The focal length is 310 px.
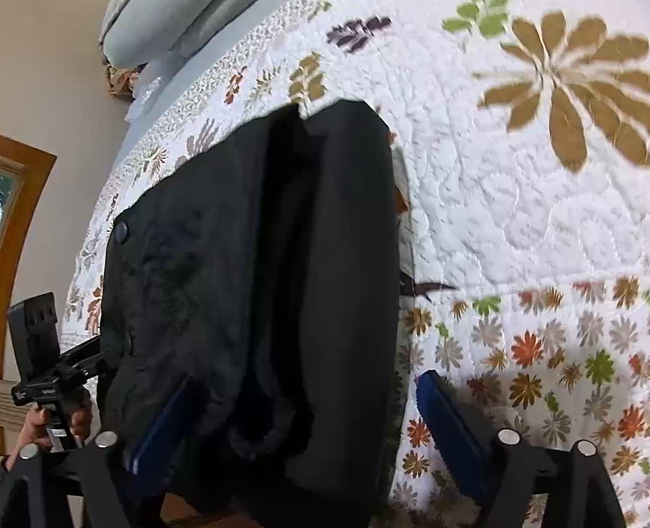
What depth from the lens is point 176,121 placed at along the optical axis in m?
0.617

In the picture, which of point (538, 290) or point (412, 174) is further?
point (412, 174)

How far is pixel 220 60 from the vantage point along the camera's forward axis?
1.921ft

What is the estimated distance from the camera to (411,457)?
0.117 m

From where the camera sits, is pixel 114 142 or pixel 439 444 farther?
pixel 114 142

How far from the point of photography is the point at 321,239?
0.124 metres

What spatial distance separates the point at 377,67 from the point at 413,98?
0.061m

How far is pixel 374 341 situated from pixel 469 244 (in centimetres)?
6.3

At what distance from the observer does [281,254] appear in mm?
126

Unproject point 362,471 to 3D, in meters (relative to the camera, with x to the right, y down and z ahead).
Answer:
(0.017, 0.083, 0.103)

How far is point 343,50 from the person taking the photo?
9.70 inches

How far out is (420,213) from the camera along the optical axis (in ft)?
0.494

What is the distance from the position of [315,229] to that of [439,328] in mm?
70

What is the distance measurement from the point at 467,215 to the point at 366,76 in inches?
6.06

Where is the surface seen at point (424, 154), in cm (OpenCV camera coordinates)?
(5.5, -6.1, 15.7)

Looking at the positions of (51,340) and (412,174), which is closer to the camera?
(412,174)

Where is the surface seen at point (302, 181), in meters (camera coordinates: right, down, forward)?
(-0.010, -0.036, 0.133)

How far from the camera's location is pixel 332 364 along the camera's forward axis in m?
0.111

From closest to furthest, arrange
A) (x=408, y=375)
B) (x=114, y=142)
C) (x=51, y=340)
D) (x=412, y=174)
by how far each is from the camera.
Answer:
(x=408, y=375), (x=412, y=174), (x=51, y=340), (x=114, y=142)

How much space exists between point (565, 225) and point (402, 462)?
12.7cm

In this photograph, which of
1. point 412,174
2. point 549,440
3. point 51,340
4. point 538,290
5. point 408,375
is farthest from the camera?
point 51,340

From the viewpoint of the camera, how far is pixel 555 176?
106mm

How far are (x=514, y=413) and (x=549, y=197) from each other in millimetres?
91
